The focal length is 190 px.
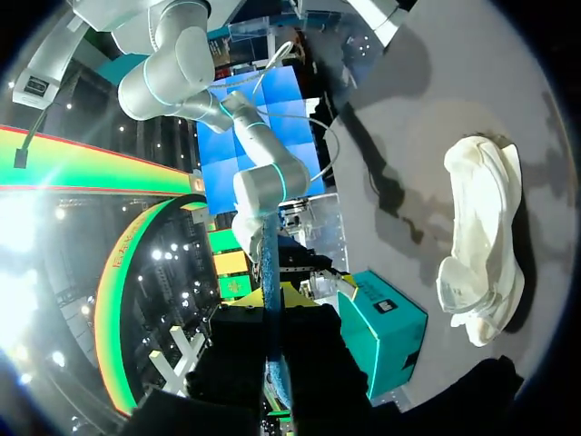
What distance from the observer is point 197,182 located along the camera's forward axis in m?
6.632

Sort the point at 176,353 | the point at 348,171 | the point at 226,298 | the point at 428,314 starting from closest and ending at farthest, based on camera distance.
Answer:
the point at 428,314
the point at 348,171
the point at 176,353
the point at 226,298

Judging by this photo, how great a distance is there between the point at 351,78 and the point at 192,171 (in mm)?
6706

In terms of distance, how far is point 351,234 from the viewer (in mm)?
823

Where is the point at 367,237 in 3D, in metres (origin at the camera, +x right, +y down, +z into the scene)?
(0.309, 0.077, 0.654)

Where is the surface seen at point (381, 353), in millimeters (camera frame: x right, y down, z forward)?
(226, 313, 310)

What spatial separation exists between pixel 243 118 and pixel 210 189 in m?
1.773

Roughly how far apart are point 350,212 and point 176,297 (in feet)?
20.764

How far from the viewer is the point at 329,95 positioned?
7.646ft

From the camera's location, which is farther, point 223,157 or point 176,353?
point 176,353

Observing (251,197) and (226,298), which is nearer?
(251,197)

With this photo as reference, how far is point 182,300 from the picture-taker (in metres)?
5.399

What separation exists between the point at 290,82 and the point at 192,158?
19.646ft

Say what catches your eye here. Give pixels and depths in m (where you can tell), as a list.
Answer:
- insole (270,273): 0.100 m
- shoe (480,236)

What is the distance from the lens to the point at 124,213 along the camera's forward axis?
13.069ft

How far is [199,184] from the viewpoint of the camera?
6.653 meters

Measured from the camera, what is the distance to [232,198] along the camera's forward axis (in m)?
2.160

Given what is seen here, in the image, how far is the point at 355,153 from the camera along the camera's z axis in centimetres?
60.8
